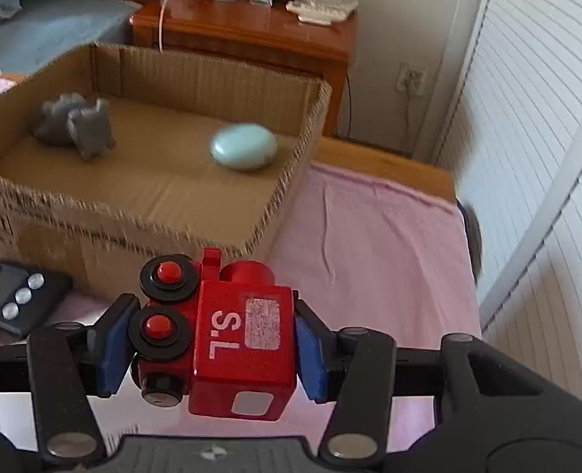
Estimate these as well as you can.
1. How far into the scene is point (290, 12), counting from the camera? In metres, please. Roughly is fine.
Its depth is about 1.04 m.
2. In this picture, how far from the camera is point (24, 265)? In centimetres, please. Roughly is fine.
Looks like 28 cm.
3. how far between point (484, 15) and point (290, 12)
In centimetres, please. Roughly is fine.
Somewhere around 52 cm.
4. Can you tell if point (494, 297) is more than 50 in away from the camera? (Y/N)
N
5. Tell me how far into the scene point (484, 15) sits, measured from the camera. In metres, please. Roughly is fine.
Around 1.07 m.
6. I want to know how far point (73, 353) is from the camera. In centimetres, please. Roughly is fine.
Approximately 9 cm.
